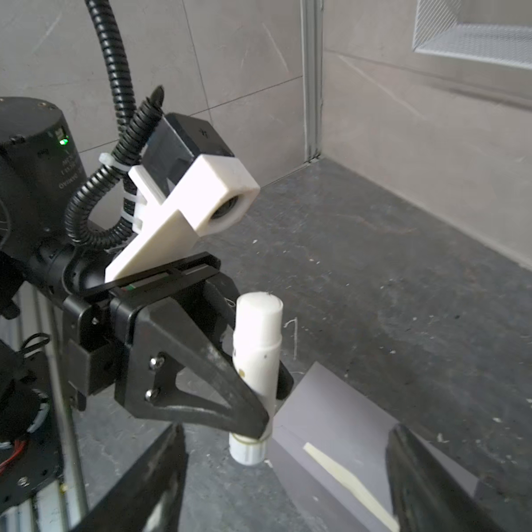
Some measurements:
- Suppose the white glue stick at (257, 350) is moved to where the envelope at (337, 414) now sits. Which way does it go in the image, left or right?
= right
- If the arm must approach the envelope at (337, 414) from the side without crossing over the white glue stick at (257, 350) in the image, should it come from the left or right?
= right
